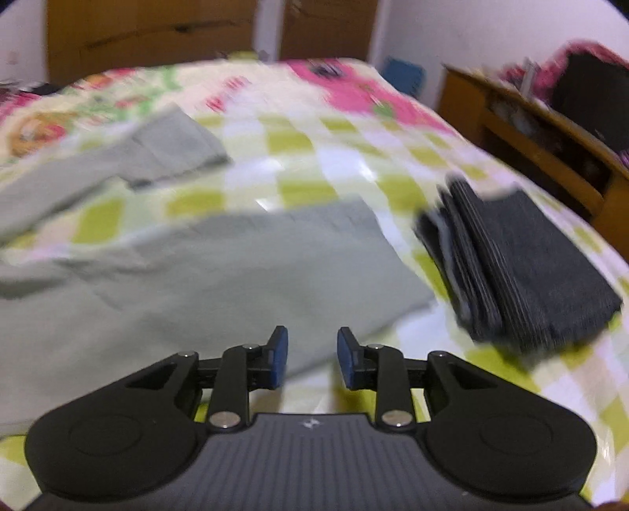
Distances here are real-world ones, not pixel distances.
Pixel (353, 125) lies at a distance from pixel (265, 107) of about 16.5 cm.
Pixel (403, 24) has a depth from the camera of 183.6 cm.
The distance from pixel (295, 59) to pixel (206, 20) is 99.1 cm.
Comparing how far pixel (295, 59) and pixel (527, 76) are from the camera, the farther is pixel (295, 59).
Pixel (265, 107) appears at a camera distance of 48.5 cm.
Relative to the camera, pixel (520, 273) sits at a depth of 20.0 cm.
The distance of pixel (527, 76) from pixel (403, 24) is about 167.2 cm.
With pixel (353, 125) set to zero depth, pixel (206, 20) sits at 93.5 cm.
